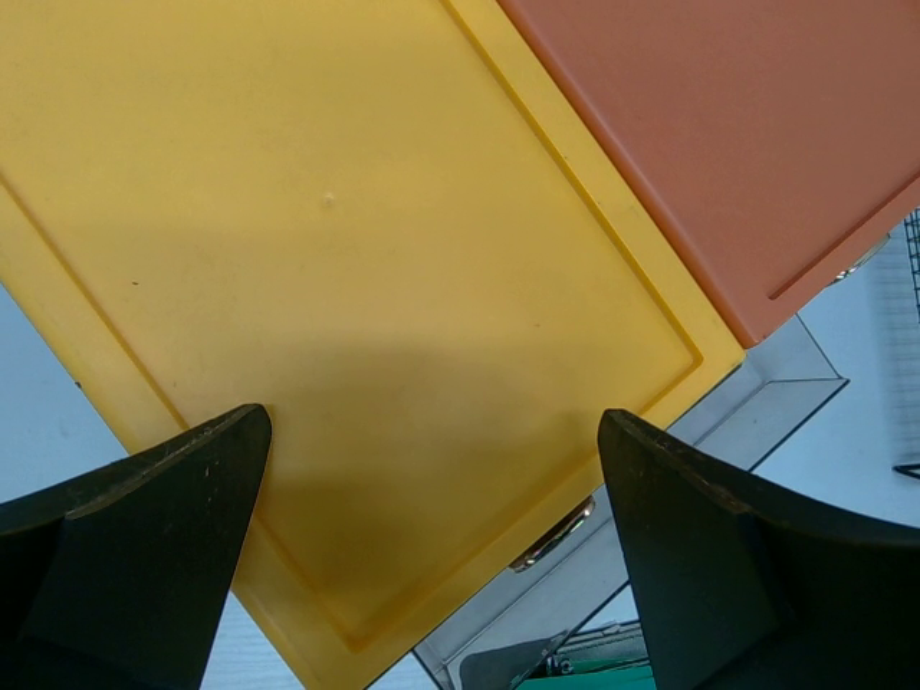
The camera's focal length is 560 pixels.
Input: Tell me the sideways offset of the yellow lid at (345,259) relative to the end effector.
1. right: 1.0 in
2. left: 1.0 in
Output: 2.
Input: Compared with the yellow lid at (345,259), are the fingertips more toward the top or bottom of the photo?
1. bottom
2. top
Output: 1.
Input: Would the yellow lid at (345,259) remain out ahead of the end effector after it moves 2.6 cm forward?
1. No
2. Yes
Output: 2.
